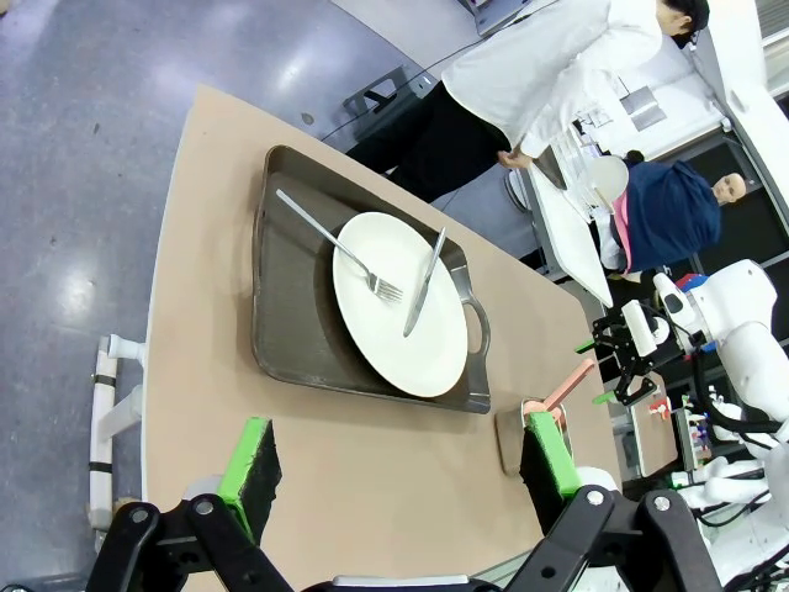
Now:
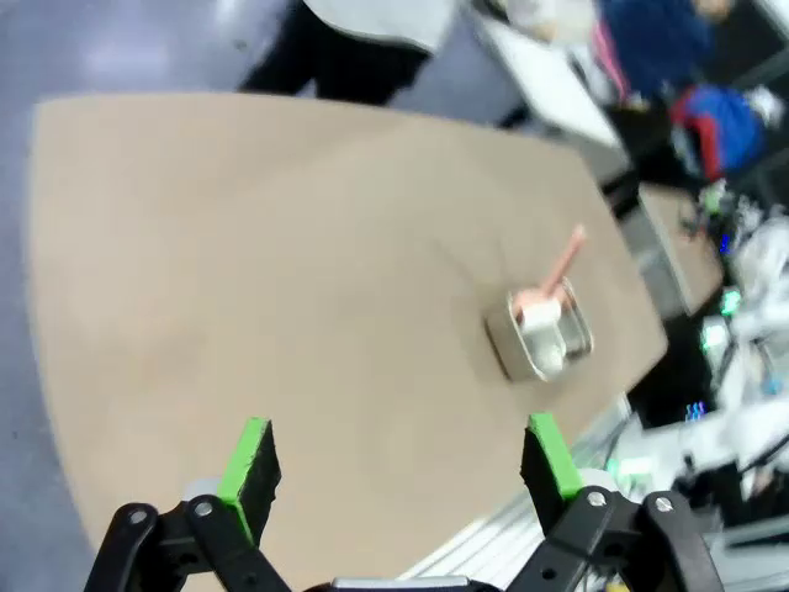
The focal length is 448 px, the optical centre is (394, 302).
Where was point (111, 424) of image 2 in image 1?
[199, 378]
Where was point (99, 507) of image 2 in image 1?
[161, 446]
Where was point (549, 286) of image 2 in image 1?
[551, 402]
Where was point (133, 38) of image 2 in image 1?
[222, 74]
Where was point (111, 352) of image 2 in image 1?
[219, 317]
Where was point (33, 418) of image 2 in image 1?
[11, 372]
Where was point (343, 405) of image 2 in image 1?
[383, 440]
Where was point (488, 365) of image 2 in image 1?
[490, 453]
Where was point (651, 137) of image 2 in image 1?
hidden
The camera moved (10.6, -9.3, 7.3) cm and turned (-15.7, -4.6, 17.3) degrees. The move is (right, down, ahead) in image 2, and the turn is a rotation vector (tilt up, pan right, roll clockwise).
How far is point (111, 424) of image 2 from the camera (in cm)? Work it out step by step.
Match in image 1: (199, 378)
Lens distortion: too large to triangulate
Depth by eye: about 30.9 cm
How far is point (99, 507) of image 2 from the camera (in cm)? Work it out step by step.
Match in image 1: (161, 446)
Lens distortion: too large to triangulate
Depth by eye: about 27.7 cm
